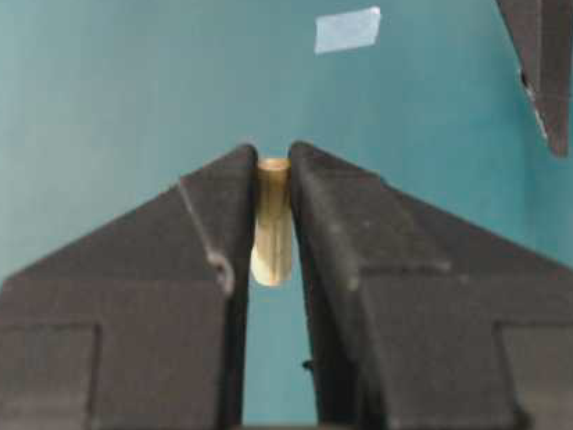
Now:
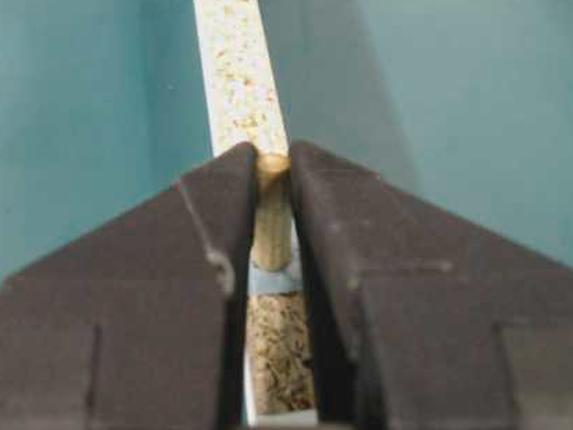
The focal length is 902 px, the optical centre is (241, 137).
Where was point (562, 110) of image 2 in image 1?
out of view
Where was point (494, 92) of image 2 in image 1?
out of view
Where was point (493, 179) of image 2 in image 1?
out of view
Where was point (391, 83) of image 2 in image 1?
out of view
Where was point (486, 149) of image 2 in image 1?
out of view
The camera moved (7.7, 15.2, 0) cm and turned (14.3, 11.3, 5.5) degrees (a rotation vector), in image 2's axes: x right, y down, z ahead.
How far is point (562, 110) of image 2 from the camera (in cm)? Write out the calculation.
Same point in image 1: out of view, so can't triangulate
Depth by eye ≈ 23.7 cm
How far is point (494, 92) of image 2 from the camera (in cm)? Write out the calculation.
Same point in image 1: out of view, so can't triangulate
Depth by eye ≈ 24.4 cm
